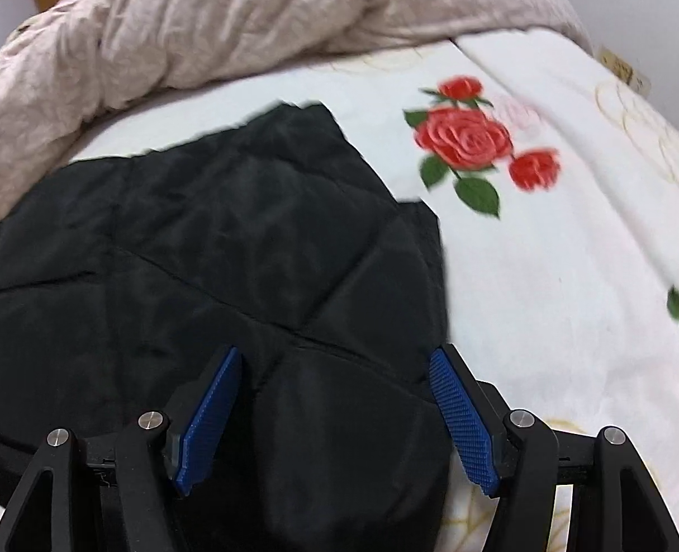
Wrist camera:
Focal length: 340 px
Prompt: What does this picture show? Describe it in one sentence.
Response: A gripper with blue pads is held over a black, padded-looking piece of fabric lying on a white floral sheet, with rumpled pinkish-beige bedding behind it.

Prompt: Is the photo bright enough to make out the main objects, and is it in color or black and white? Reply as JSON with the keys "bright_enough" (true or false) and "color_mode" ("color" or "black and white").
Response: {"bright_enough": true, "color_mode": "color"}

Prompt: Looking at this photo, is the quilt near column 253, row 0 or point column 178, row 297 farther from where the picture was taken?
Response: The quilt near column 253, row 0.

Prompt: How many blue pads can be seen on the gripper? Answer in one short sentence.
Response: There are two blue pads.

